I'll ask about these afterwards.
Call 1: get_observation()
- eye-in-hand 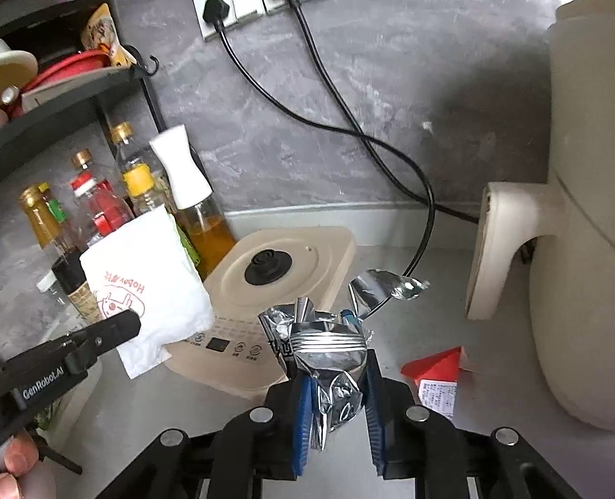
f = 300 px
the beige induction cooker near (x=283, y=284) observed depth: 12 inches
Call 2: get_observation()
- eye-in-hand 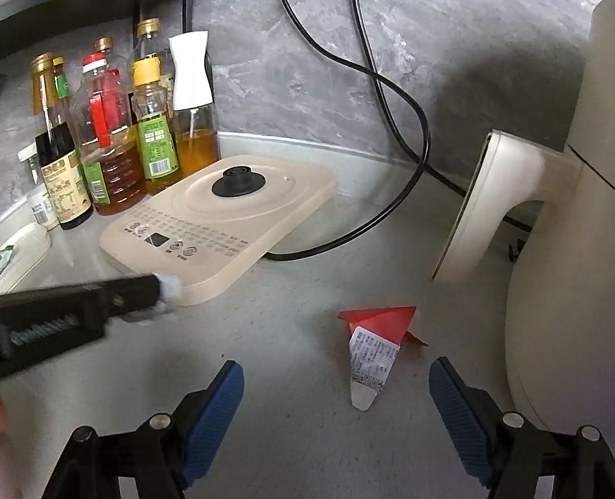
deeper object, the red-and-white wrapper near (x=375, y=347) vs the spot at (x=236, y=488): the red-and-white wrapper near (x=375, y=347)
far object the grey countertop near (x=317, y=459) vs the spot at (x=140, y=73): the spot at (x=140, y=73)
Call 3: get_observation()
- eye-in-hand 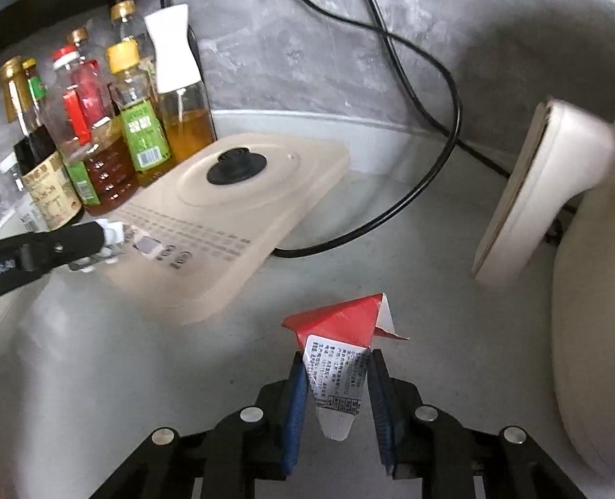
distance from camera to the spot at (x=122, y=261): 7 inches
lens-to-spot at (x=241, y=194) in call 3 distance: 9 inches
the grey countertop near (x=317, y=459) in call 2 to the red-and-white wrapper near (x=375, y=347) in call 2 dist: 3 inches
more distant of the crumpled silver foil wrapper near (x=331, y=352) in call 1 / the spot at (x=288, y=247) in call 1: the spot at (x=288, y=247) in call 1
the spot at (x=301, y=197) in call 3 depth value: 8 inches
